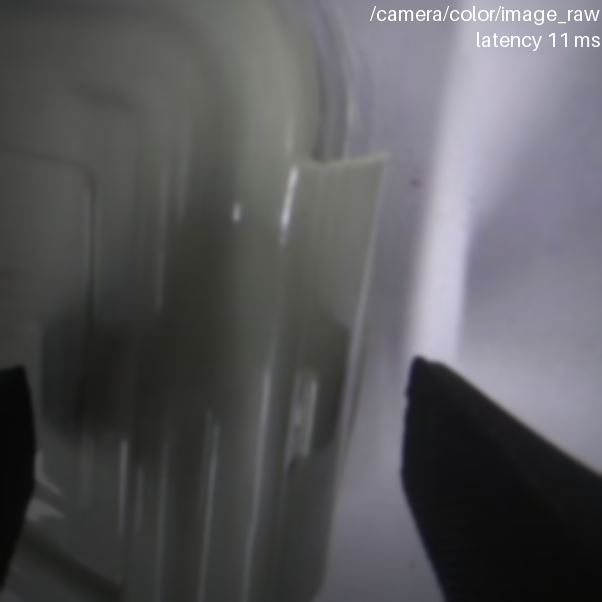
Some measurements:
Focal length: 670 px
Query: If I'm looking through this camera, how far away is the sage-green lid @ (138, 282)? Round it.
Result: Somewhere near 0.11 m.
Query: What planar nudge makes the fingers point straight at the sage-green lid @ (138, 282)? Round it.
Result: Shift it 0.01 m left and 0.03 m up.
